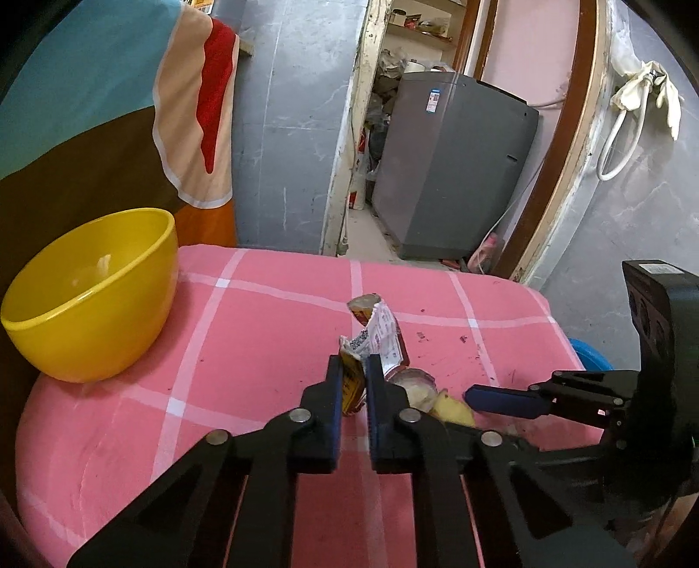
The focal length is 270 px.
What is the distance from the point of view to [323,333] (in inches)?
6.98

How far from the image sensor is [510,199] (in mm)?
1004

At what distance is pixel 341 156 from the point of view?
51.1 centimetres

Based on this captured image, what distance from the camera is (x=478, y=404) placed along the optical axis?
15.2 cm

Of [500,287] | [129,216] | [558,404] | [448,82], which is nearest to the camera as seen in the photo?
[558,404]

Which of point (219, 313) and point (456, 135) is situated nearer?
point (219, 313)

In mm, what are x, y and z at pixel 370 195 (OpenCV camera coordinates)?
(113, -575, 1488)

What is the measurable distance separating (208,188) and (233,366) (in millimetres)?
295

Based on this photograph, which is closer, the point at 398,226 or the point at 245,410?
the point at 245,410

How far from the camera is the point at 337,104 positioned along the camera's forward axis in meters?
0.425

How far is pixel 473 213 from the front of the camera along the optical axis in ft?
3.404

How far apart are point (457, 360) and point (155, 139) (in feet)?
1.113

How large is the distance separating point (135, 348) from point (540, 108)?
1.399 meters

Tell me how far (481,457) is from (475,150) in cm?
108.0

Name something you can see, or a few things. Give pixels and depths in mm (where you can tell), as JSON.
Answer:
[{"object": "yellow bowl", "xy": [94, 297]}, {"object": "torn snack wrapper", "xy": [377, 338], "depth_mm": 126}, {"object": "pink checked desk", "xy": [261, 331], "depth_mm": 164}]

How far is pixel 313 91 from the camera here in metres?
0.400

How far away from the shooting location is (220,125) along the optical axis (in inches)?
11.39

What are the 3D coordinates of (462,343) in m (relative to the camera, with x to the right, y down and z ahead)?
(0.089, 0.039, 0.198)
